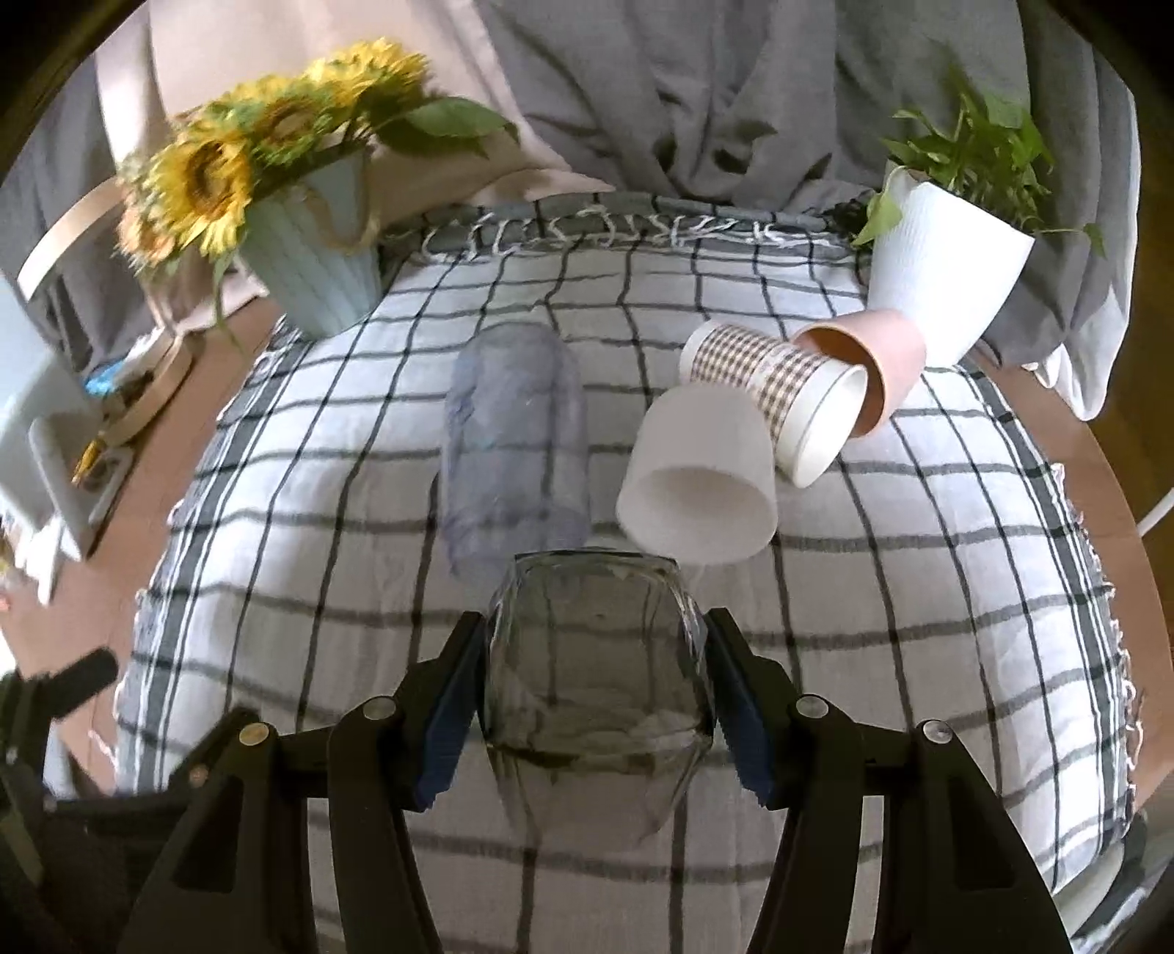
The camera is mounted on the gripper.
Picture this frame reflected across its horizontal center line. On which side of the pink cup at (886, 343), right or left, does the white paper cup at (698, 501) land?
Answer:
left
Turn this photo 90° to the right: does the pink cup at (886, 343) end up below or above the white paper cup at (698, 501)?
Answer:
below
